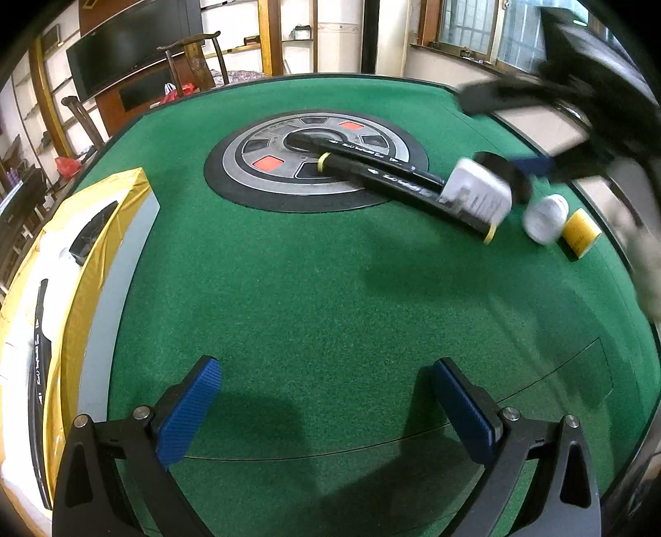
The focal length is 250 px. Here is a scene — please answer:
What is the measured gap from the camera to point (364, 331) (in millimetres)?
127

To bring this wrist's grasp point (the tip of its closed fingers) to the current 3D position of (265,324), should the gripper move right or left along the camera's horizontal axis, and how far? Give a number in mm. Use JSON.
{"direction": "left", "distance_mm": 31}

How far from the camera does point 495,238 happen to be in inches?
6.54

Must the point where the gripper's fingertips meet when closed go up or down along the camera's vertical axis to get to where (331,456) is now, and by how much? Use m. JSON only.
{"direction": "down", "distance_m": 0.041}

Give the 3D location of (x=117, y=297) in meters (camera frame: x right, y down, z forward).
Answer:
(-0.134, 0.008, 0.122)

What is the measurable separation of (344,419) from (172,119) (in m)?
0.532

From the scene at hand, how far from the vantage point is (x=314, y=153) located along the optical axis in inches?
8.66

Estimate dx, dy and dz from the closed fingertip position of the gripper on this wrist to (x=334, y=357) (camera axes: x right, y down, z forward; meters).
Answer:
(0.004, 0.000, -0.011)

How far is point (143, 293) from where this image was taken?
5.41 inches

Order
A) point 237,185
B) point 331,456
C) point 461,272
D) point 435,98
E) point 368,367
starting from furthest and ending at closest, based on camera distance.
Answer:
1. point 435,98
2. point 237,185
3. point 461,272
4. point 368,367
5. point 331,456

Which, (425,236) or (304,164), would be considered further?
(304,164)

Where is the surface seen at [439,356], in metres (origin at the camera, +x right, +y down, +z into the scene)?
(0.059, 0.037, 0.119)

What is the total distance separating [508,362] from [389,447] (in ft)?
0.276

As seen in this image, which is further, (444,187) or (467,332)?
(444,187)

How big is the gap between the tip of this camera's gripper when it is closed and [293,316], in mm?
25

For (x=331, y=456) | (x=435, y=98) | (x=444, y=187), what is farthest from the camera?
(x=435, y=98)

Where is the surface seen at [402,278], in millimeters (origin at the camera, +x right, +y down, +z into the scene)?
(45, -4, 145)

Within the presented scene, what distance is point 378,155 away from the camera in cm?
19.7

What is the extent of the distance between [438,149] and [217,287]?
26.8 cm

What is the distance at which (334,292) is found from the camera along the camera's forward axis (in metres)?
0.139

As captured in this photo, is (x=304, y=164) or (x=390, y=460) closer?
(x=390, y=460)

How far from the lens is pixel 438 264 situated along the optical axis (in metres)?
0.150

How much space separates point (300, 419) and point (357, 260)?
0.311 feet

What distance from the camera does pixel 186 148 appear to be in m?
0.250

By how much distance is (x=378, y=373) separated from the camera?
115mm

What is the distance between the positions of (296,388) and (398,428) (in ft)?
0.169

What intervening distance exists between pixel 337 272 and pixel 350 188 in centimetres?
8.1
